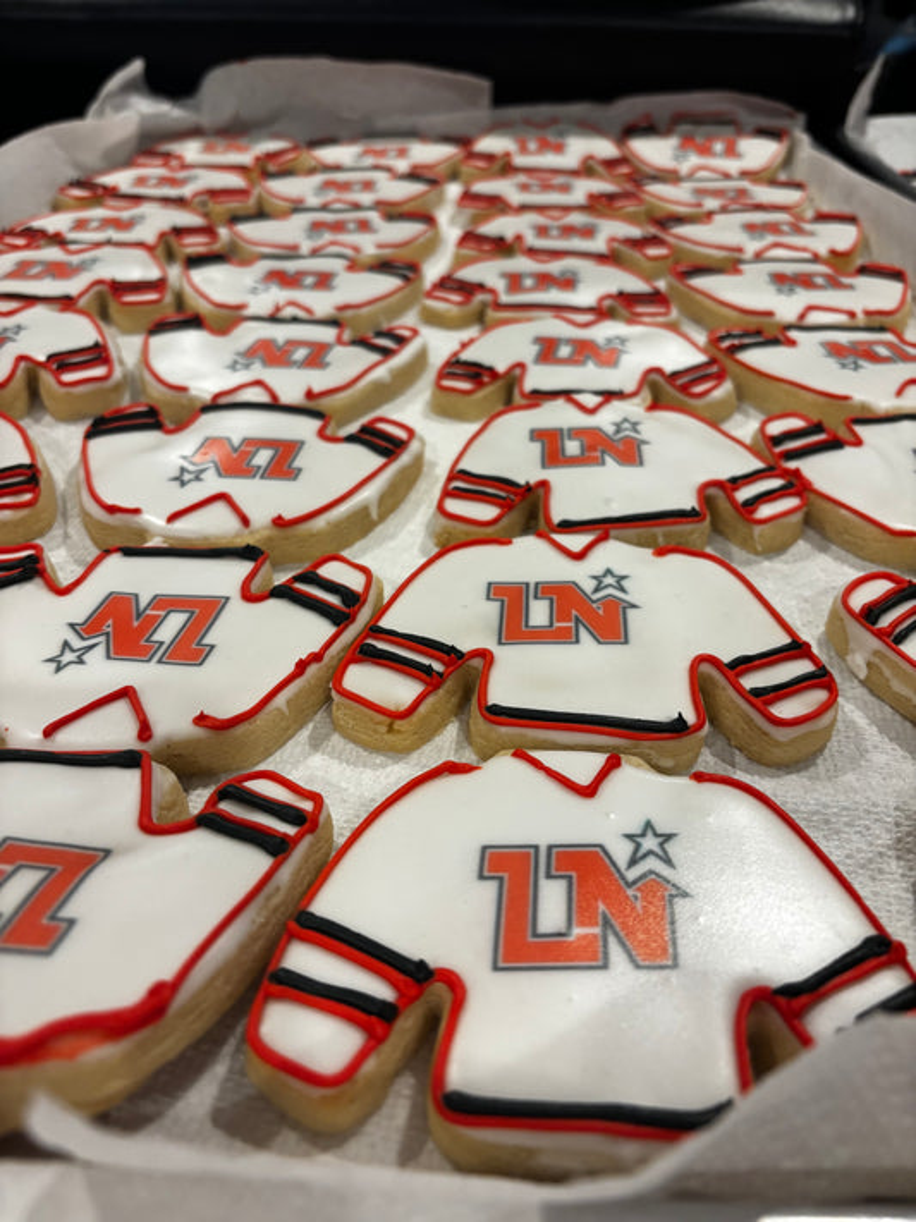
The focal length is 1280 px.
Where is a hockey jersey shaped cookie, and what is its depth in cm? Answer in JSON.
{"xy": [564, 958], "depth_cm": 19.5}
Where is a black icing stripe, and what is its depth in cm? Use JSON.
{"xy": [583, 1111], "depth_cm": 17.9}
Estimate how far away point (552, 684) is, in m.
0.238
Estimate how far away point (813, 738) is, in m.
0.239
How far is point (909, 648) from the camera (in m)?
0.250
